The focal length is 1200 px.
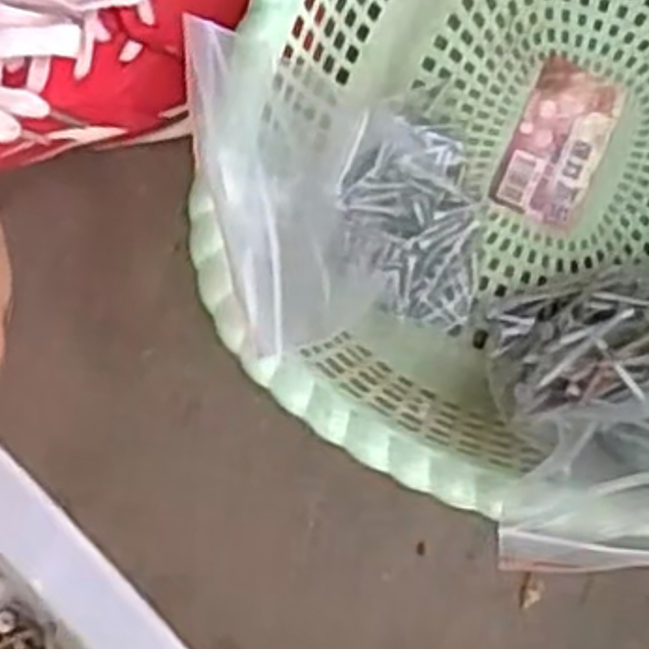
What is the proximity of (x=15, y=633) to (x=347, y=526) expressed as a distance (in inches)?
4.87

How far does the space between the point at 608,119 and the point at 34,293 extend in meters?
0.234

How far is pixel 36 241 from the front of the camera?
1.572ft

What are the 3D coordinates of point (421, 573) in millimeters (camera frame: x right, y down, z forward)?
(37, 92, 458)

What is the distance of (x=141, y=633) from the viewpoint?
36.1 cm

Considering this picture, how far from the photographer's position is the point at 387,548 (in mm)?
460

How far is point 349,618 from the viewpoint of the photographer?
458 millimetres

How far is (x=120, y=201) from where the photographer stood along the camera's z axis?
0.479 m

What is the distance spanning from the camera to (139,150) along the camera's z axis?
0.476 meters

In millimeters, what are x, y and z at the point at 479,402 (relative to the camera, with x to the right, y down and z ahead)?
(58, 29, 454)

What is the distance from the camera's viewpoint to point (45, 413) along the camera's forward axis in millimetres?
469

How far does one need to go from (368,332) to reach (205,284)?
76 millimetres

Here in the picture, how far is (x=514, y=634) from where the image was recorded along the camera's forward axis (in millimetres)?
453

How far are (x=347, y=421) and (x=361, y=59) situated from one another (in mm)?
156

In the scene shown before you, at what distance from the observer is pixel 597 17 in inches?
18.31

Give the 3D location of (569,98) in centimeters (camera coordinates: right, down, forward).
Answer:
(9.6, -8.9, 46.4)

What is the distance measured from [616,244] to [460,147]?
0.233 feet
